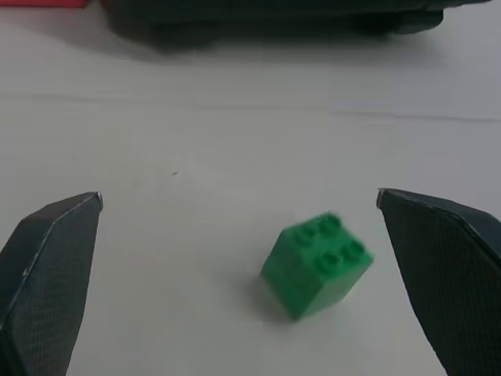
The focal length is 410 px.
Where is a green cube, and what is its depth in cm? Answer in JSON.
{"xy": [316, 261], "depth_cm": 15.8}
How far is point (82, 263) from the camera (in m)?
0.087
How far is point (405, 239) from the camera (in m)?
0.090
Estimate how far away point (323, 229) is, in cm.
17.0
